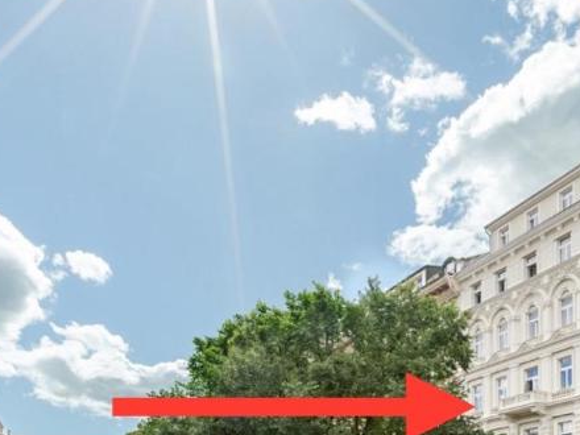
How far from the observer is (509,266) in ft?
170

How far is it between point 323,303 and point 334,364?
4365 mm

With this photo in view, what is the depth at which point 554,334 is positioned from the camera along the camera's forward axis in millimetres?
46305

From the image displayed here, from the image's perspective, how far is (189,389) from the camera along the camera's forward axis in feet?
155

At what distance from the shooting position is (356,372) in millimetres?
32945

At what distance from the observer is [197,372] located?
171ft

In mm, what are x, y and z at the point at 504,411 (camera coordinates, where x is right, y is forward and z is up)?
(11078, 48570, -10068)

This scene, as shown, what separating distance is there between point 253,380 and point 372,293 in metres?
5.45

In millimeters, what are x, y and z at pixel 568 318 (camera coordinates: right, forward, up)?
(13660, 45827, -4945)

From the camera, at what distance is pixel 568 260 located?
45402 millimetres

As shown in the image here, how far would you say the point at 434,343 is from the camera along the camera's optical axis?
3462cm

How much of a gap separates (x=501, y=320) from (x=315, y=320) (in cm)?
1898

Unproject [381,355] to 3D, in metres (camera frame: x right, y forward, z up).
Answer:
(3.26, 33.68, -4.88)

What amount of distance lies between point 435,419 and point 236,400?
715cm

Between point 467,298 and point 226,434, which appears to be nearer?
point 226,434

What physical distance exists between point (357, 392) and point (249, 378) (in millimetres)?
4514

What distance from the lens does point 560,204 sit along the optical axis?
48.4 meters

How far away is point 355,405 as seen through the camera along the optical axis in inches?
1280

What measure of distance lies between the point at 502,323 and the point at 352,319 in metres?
18.9
